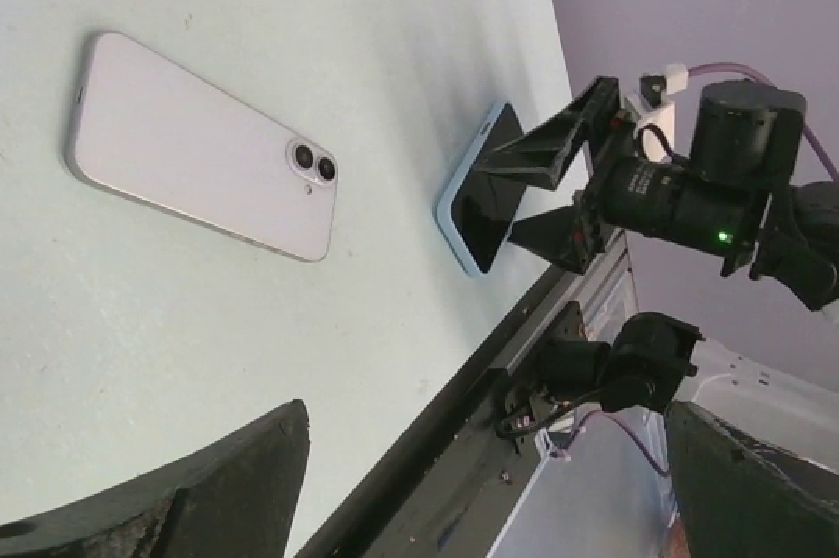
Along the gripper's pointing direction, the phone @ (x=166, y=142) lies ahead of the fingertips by 18 centimetres.
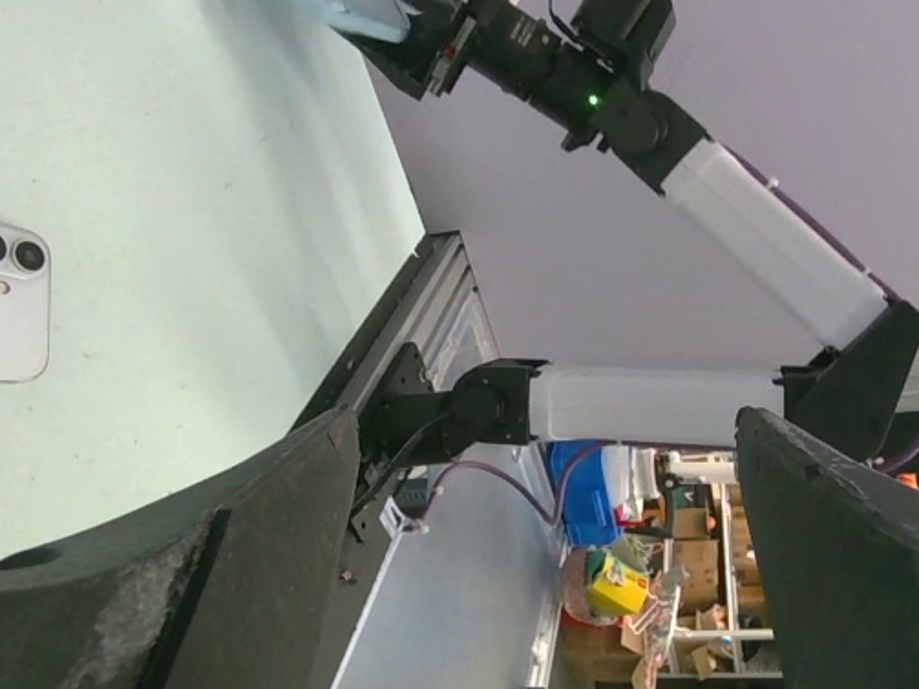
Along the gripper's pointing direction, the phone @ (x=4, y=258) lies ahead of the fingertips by 15 centimetres.
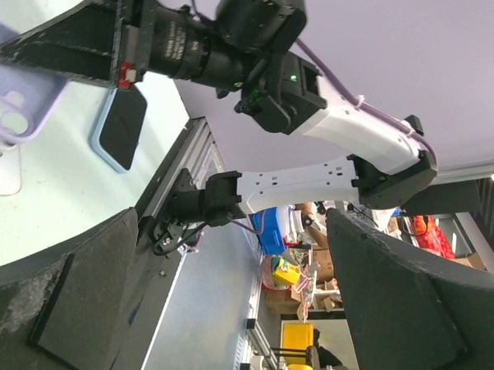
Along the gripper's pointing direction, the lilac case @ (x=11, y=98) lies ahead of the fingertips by 11 centimetres.
